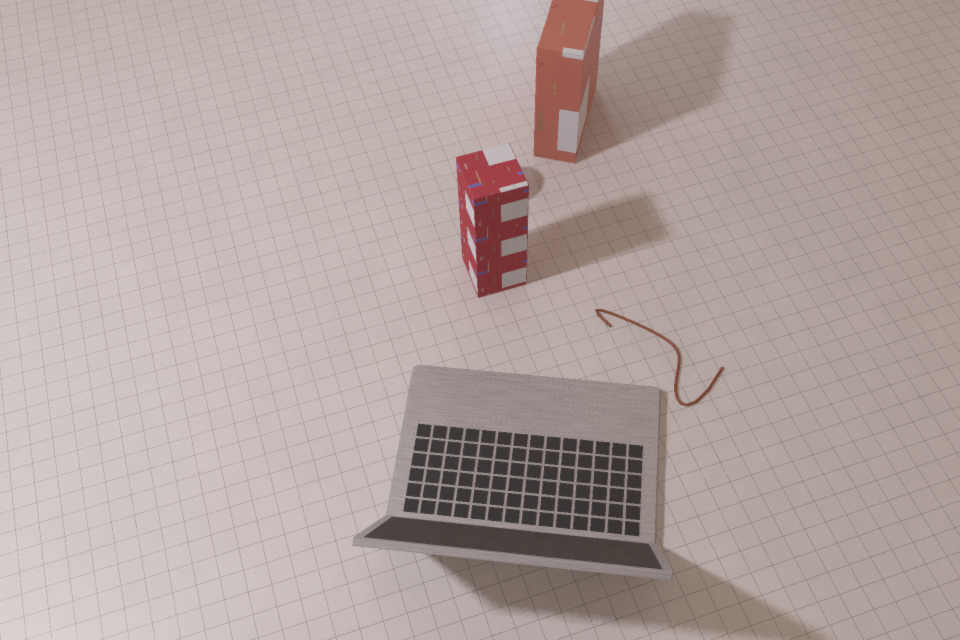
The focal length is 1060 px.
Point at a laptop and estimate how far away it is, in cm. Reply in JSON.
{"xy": [526, 472], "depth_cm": 121.4}
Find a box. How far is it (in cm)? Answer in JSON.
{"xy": [566, 76], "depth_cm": 135.5}
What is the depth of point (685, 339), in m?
1.322
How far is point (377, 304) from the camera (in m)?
1.362
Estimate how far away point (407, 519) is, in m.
1.166
